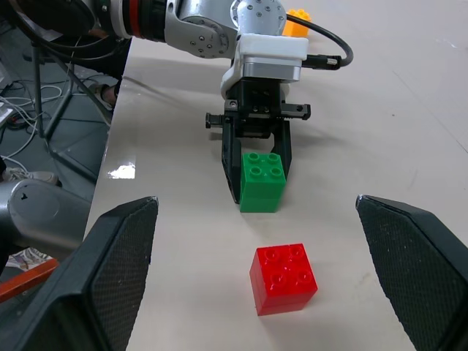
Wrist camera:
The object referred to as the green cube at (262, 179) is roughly 4.7 cm long.
